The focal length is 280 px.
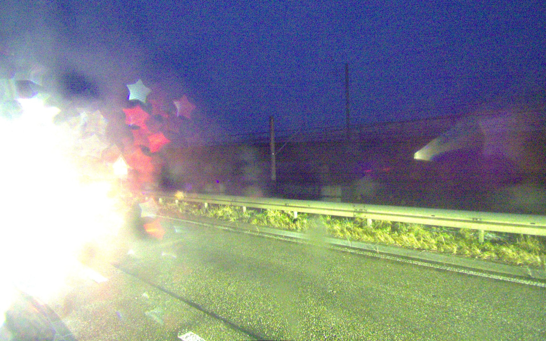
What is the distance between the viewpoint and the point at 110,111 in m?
15.7

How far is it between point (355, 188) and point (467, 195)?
865cm

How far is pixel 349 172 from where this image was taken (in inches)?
1045

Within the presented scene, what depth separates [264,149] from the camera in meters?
22.8

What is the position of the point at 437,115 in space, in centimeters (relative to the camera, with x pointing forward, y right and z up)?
(2121, 1262, 395)

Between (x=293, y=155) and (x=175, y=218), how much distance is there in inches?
537

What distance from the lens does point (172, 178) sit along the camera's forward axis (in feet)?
168

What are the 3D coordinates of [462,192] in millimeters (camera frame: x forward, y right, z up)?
(20354, 13885, -1625)

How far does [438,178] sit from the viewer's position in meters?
21.4

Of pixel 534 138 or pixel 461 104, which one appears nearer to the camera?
pixel 534 138

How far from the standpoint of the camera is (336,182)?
22783 millimetres

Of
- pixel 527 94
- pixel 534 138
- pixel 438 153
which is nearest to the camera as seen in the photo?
pixel 534 138

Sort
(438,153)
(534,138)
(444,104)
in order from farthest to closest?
(444,104)
(438,153)
(534,138)

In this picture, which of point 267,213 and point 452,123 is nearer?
point 267,213

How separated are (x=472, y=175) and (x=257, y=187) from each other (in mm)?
22257

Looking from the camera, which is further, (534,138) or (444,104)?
(444,104)

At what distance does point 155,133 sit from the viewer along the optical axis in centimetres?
1657

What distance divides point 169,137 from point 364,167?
30.9 m

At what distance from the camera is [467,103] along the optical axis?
19906 millimetres

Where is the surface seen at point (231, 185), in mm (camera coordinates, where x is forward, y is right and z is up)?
(39073, -5099, -2210)

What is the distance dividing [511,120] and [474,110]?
214 cm

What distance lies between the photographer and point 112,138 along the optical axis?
15.7 m

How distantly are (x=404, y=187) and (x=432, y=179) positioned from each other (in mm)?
2195
